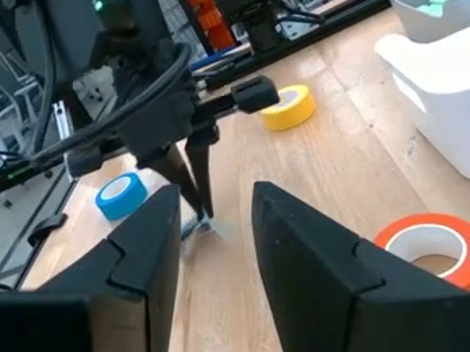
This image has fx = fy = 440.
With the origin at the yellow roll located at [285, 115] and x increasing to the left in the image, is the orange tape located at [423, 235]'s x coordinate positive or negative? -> negative
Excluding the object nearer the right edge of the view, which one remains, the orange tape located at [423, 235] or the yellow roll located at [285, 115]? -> the yellow roll
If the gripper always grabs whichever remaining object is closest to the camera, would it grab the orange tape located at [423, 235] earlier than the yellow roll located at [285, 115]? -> yes
